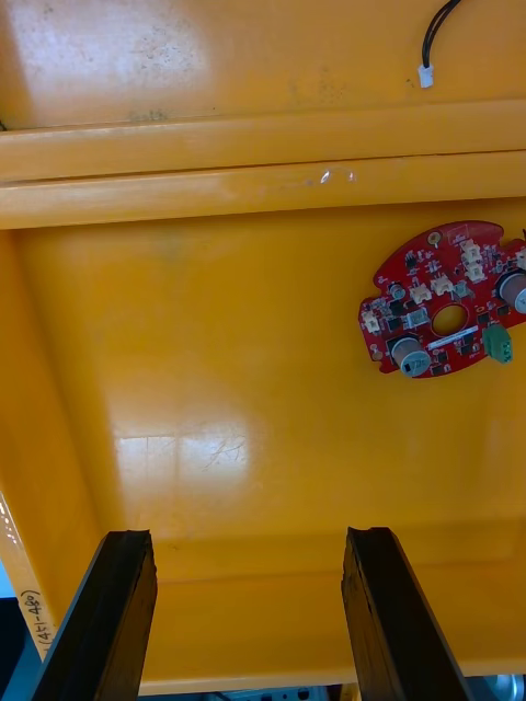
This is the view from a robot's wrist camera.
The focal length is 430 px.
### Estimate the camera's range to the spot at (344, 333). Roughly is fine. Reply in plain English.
It's about 24 centimetres away.

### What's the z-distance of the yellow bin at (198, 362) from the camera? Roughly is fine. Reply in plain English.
I'd say 25 centimetres.

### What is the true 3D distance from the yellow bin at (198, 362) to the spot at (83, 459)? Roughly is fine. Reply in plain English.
I'd say 10 centimetres.

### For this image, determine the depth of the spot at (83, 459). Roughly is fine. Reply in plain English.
It's about 27 centimetres away.

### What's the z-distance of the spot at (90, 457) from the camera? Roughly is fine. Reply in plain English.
Close to 27 centimetres.

